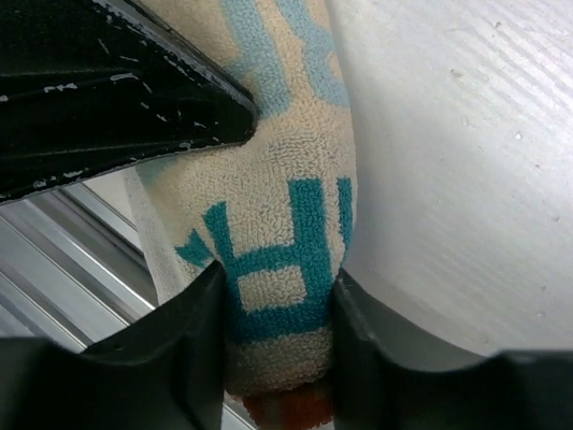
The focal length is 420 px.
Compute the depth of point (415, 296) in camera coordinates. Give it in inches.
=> about 6.2 inches
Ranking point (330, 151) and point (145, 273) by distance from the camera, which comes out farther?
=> point (145, 273)
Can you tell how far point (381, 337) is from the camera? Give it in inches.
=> about 3.2 inches
